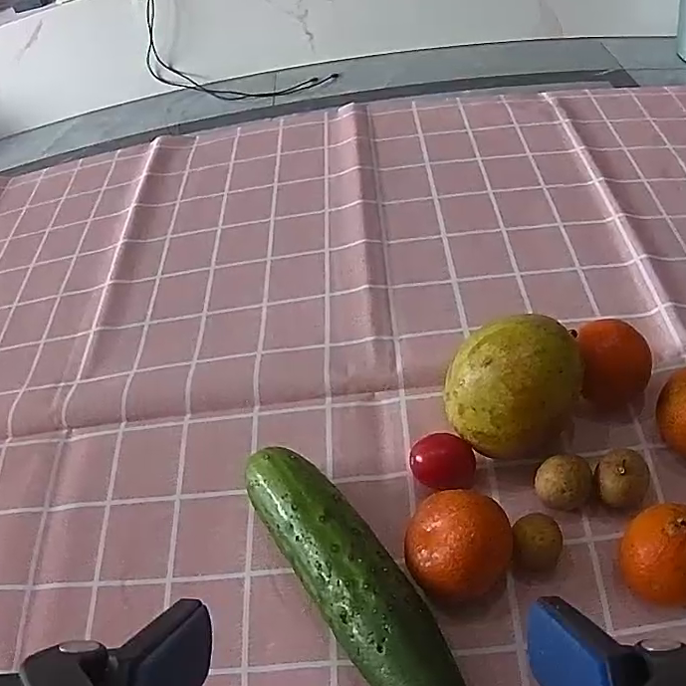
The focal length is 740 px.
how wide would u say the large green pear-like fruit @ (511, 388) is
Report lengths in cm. Roughly 5.5 centimetres
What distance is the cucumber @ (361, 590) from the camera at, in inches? Roughly 10.8 inches
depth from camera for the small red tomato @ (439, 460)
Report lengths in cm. Roughly 32.8 centimetres
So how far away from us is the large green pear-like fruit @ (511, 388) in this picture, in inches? Roughly 12.0 inches
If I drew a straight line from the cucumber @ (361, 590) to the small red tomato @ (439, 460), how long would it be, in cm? Roughly 7.9 centimetres
